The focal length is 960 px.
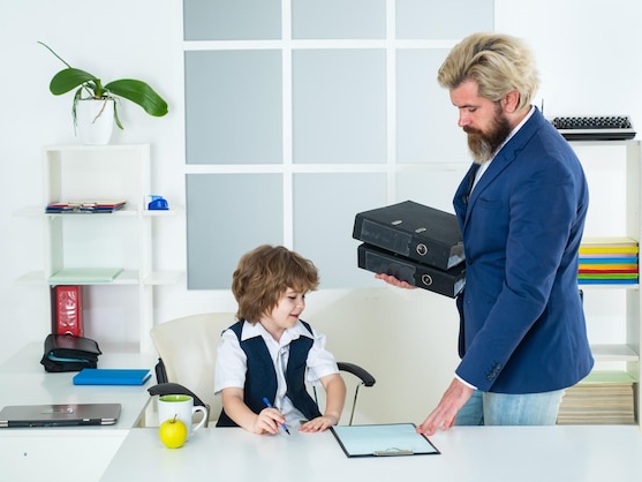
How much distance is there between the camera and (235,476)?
2.15 meters

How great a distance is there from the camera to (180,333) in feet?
10.8

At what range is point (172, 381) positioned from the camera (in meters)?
3.19

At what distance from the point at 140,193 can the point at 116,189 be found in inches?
8.3

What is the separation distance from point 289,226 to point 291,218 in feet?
0.12

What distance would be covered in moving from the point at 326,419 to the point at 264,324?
500 mm

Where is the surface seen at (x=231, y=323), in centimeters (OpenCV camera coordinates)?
(-31, 29, 336)

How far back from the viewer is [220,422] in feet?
9.65

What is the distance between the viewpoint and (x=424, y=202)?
4091mm

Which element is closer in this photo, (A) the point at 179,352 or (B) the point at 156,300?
(A) the point at 179,352

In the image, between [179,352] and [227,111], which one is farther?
[227,111]

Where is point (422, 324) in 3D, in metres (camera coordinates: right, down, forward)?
(0.43, 0.36, 4.11)

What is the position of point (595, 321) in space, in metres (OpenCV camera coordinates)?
(1.19, 0.35, 4.17)

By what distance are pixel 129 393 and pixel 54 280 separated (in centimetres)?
83

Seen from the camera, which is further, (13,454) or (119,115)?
(119,115)

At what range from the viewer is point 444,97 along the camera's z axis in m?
4.05

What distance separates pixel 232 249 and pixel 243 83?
0.70 metres

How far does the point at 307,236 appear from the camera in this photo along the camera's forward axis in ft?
13.4

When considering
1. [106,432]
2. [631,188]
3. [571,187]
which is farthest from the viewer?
[631,188]

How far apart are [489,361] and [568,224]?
385mm

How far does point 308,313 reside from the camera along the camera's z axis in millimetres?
4129

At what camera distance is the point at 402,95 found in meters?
4.05

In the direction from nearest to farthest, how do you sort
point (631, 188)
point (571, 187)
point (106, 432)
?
point (571, 187)
point (106, 432)
point (631, 188)
